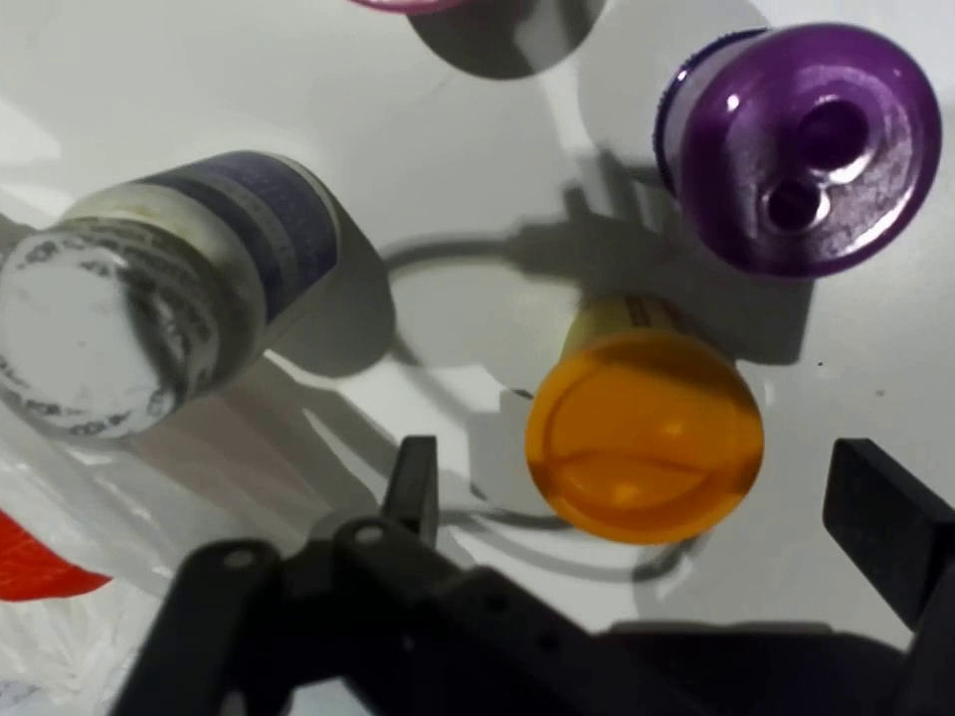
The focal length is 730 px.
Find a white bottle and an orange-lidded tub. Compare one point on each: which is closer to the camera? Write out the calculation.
White bottle: pixel (156, 298), depth ~ 12.6 cm
Orange-lidded tub: pixel (644, 439), depth ~ 16.2 cm
Compare the depths: 12.6 < 16.2
Answer: white bottle
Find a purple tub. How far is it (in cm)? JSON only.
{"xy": [808, 149], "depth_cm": 13.0}
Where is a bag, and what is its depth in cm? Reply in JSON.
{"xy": [57, 477], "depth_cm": 16.7}
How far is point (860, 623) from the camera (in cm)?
24.1
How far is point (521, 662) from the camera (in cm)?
8.1
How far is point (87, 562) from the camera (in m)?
0.17
